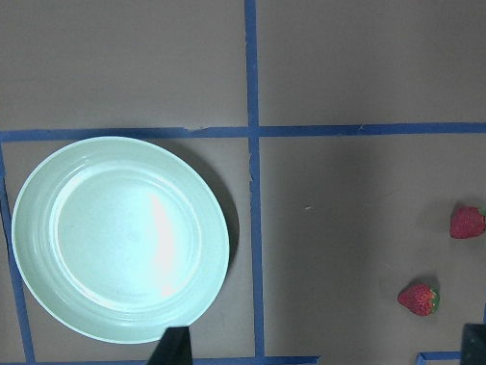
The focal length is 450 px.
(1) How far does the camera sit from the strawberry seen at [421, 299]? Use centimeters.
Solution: About 43.6 cm from the camera.
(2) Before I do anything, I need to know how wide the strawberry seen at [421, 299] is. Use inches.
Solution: I'd estimate 1.4 in.
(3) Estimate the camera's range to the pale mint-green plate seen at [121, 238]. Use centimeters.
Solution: It's 43.7 cm away.
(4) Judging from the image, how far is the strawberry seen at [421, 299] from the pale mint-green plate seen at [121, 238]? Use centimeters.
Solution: Looks like 29.6 cm.
